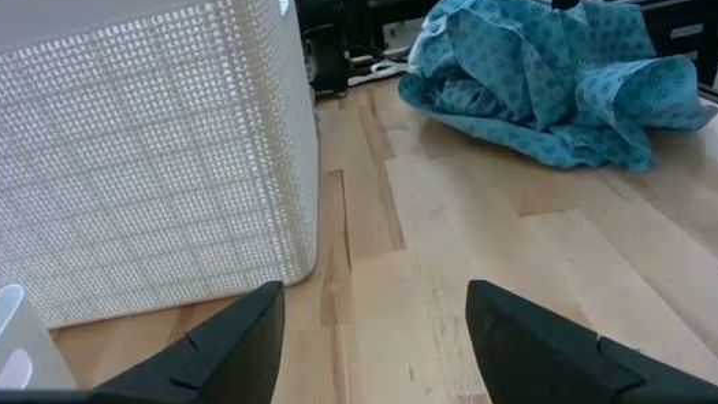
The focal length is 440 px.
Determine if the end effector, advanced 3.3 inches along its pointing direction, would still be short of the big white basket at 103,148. yes
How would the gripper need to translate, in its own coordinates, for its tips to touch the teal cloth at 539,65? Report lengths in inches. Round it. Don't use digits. right by six inches, up by two inches, forward by twelve inches
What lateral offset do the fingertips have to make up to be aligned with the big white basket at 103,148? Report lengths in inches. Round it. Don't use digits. left by six inches
